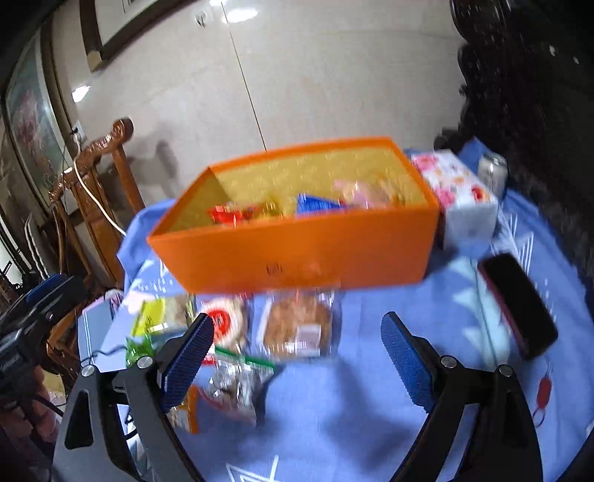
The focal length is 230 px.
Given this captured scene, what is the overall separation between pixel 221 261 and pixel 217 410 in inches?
6.48

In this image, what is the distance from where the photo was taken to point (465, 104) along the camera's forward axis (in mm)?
280

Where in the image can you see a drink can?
[492,171]

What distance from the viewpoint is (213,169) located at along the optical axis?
1.298 ft

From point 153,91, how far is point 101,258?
0.600m

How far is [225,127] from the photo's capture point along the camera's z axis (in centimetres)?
46.7

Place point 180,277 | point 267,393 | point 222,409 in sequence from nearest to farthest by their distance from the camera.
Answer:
point 222,409 → point 267,393 → point 180,277

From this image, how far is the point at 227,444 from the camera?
0.531ft

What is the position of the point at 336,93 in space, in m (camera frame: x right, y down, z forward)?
(0.079, -0.331, 0.387)

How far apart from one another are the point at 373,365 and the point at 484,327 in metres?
0.137

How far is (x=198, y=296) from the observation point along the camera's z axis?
31.8cm

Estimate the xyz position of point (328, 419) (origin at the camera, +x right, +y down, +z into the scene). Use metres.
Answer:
(0.028, 0.155, 0.171)

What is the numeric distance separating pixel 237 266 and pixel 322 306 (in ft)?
0.343

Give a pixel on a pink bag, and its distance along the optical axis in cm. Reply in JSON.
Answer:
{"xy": [360, 193], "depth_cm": 28.4}

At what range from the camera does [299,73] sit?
365 millimetres

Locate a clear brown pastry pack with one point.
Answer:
(297, 326)

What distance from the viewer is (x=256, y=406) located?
19.2 centimetres

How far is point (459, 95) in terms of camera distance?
1.051 feet

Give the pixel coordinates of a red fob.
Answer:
(544, 392)

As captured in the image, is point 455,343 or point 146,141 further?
point 146,141

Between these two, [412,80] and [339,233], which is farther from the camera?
[412,80]

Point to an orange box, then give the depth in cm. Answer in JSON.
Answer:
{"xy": [297, 256], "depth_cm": 23.4}

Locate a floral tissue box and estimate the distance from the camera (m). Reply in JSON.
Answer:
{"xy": [460, 197], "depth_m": 0.229}
